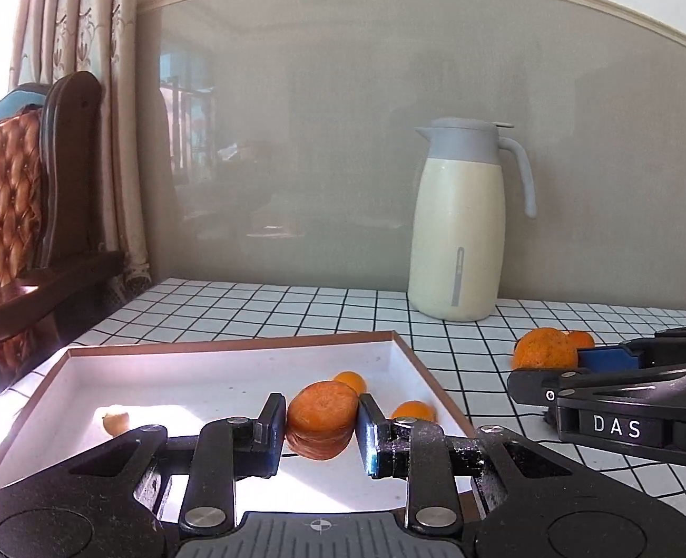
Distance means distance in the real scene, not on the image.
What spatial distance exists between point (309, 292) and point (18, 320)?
0.43 m

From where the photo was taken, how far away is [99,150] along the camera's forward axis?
0.58 m

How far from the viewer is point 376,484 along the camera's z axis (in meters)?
0.24

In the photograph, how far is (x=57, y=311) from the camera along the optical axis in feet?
1.58

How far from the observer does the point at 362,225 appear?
639 mm

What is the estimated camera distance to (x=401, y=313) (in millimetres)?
544

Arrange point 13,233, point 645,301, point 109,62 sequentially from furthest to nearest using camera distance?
point 645,301 → point 109,62 → point 13,233

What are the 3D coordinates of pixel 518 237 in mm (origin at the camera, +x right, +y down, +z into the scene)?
(291, -73, 609)

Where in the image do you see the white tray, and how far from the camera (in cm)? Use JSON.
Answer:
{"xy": [237, 366], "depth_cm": 35.3}

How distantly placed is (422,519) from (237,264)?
2.167 ft

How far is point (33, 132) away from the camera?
0.47m

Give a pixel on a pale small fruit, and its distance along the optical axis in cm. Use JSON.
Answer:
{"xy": [115, 419], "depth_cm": 25.7}

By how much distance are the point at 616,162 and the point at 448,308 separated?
42.3 cm

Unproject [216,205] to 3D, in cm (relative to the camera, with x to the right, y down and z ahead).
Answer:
(-22.0, -13.0, 65.9)

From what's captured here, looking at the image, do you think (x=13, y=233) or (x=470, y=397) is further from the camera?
(x=13, y=233)

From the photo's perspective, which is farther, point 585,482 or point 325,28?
point 325,28

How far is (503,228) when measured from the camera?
1.668 ft

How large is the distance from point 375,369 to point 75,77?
652 mm

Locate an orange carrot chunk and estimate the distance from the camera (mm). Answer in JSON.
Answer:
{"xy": [322, 422], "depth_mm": 130}

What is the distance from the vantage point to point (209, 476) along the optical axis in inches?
2.76
